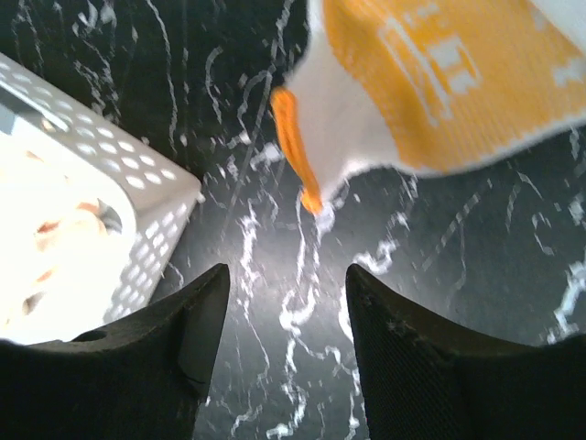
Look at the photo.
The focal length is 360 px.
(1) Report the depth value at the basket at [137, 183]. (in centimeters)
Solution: Its depth is about 17.3 centimeters.
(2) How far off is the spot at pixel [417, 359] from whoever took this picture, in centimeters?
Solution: 6.5 centimeters.
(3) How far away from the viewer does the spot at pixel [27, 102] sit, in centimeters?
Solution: 17.6 centimeters, roughly.
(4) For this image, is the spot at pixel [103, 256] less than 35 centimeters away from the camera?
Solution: yes
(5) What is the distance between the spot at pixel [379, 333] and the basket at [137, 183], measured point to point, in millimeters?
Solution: It comes to 135 millimeters.
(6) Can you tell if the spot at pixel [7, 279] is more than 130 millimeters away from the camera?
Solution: yes
